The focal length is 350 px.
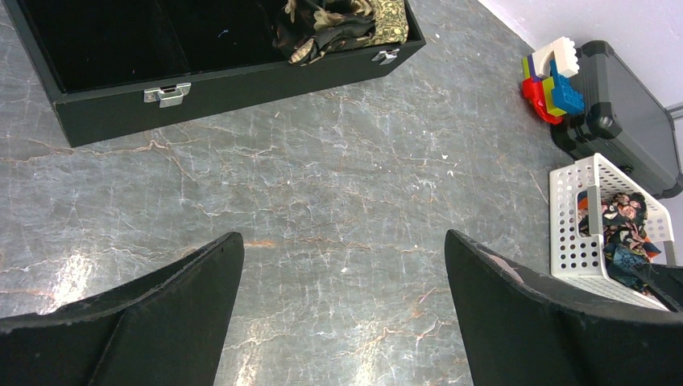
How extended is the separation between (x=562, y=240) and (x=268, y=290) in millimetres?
485

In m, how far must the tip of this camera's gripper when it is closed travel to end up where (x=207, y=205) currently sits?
0.196

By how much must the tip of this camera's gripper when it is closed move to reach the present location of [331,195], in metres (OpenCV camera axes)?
(-0.015, -0.017, 0.223)

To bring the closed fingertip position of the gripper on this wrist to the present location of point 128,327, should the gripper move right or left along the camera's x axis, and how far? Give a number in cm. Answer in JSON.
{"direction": "left", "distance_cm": 4.2}

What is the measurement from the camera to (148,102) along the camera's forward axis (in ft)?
0.784

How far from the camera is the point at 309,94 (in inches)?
15.23

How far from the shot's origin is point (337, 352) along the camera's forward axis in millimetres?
338

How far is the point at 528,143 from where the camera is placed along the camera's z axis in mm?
611

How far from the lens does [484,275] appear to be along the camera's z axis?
4.10 inches

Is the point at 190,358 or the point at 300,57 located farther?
the point at 300,57

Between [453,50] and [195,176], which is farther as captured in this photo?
[453,50]

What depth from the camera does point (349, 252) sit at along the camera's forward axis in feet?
1.213

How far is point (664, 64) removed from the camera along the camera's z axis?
70.8 cm

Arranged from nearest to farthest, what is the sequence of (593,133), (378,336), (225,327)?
(225,327), (378,336), (593,133)

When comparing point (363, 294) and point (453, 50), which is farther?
point (453, 50)

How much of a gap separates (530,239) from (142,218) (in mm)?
533

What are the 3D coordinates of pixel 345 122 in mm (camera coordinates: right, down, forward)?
(-2, -83, 404)

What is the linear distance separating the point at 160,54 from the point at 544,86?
0.610m

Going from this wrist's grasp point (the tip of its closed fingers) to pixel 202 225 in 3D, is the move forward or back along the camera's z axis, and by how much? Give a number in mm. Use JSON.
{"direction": "forward", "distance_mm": 149}

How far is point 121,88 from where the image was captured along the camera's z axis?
0.715 feet

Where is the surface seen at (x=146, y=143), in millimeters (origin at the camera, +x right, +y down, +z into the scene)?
(-167, -42, 289)

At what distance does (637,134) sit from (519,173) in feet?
0.882

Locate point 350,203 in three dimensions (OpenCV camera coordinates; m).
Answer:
(0.004, 0.011, 0.384)

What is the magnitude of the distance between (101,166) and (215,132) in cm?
9.5

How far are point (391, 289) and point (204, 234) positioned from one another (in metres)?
0.206

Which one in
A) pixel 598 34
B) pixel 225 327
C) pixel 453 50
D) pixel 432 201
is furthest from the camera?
pixel 598 34

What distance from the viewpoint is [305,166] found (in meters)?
0.364
